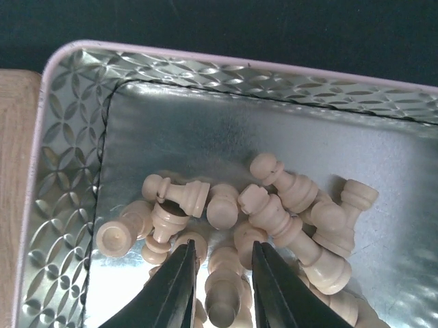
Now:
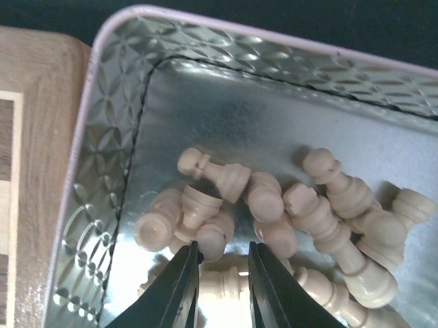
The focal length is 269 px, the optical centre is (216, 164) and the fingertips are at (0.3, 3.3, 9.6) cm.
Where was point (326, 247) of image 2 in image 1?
[281, 241]
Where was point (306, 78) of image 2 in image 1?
[245, 88]
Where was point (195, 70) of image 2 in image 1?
[150, 90]
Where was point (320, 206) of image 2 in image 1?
[270, 203]
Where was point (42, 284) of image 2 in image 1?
[12, 297]
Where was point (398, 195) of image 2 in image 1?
[344, 186]
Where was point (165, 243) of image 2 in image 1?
[126, 248]
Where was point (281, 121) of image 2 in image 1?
[231, 129]
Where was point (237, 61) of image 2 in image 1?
[184, 79]
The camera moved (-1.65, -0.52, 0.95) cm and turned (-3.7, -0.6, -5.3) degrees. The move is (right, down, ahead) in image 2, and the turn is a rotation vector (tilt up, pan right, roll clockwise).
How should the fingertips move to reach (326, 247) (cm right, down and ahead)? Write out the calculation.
In image 1: (281, 241)
Lens distortion: small
Without the rotation = (281, 241) rotated by (3.7, 0.6, 5.3) degrees = (276, 228)
Disparity in x = 276 - 326 = -50 px
Pixels from centre = 276 - 216 = 60 px
Depth = (focal length * move right - pixels from centre * move ahead) / disparity = (269 * (-1.65) - 60 * 0.95) / (-50) = (-443.85 - 57) / (-50) = -500.85 / (-50) = 10.0 cm
Right of the camera = (x - centre x) * depth / focal length = (326 - 216) * 10.0 / 269 = 4.1 cm
Down from the camera = (y - centre y) * depth / focal length = (247 - 164) * 10.0 / 269 = 3.1 cm
From the fingertips = (right, down, depth) - fingertips = (4.1, 3.1, 10.0) - (0.3, 3.3, 9.6) = (3.8, -0.2, 0.4) cm
If I closed now, would that point be between the fingertips? maybe
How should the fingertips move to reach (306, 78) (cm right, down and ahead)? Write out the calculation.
In image 1: (245, 88)
Lens distortion: small
Without the rotation = (245, 88) rotated by (3.7, 0.6, 5.3) degrees = (256, 72)
Disparity in x = 256 - 306 = -50 px
Pixels from centre = 256 - 216 = 40 px
Depth = (focal length * move right - pixels from centre * move ahead) / disparity = (269 * (-1.65) - 40 * 0.95) / (-50) = (-443.85 - 38) / (-50) = -481.85 / (-50) = 9.6 cm
Right of the camera = (x - centre x) * depth / focal length = (306 - 216) * 9.6 / 269 = 3.2 cm
Down from the camera = (y - centre y) * depth / focal length = (78 - 164) * 9.6 / 269 = -3.1 cm
From the fingertips = (right, down, depth) - fingertips = (3.2, -3.1, 9.6) - (0.3, 3.3, 9.6) = (2.9, -6.4, 0.0) cm
If I closed now, would that point be between the fingertips? no
